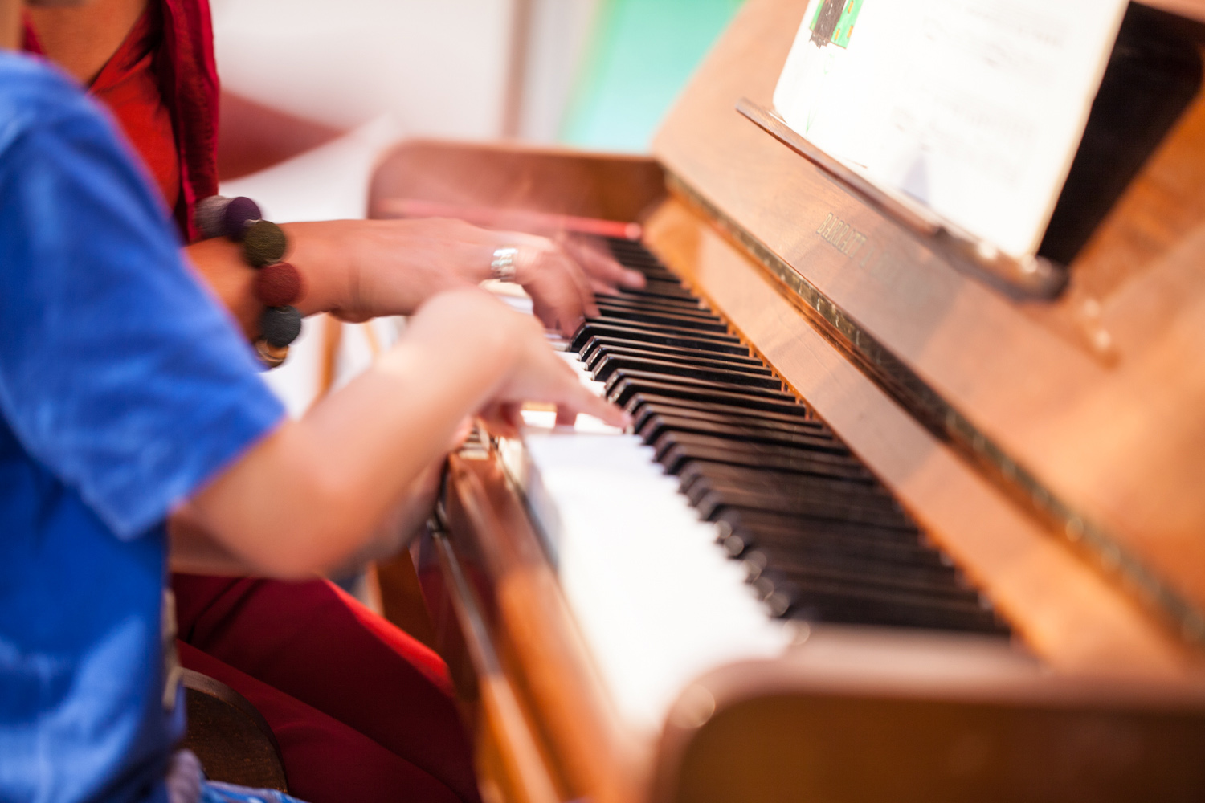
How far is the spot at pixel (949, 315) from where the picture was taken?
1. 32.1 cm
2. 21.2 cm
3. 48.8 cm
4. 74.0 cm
4.
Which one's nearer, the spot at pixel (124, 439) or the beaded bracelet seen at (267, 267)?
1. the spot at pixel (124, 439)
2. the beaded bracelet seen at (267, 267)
1.
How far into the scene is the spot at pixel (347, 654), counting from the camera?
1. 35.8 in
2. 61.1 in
1.
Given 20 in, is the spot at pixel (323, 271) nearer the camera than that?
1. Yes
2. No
2.
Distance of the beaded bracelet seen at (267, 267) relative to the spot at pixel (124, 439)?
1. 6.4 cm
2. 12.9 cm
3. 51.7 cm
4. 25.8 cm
4.
